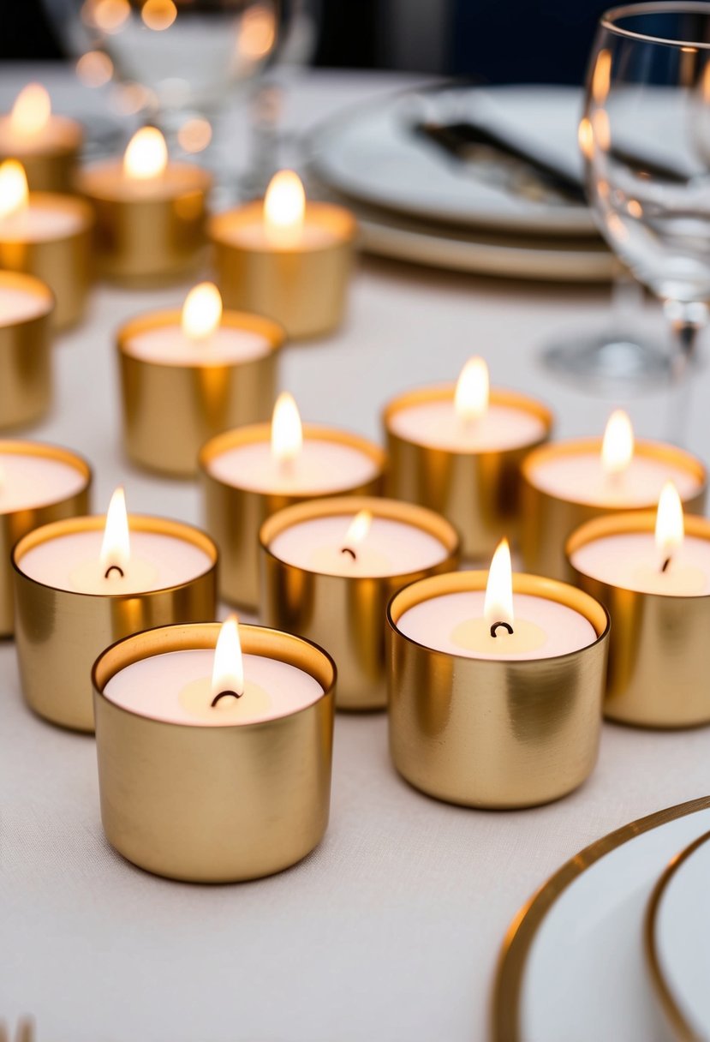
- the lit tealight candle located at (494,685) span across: 0.048 m
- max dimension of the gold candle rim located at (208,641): 0.055 m
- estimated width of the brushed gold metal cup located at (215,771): 0.049 m
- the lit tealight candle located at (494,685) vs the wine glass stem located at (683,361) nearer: The lit tealight candle
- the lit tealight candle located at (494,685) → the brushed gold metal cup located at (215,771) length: 0.068 m
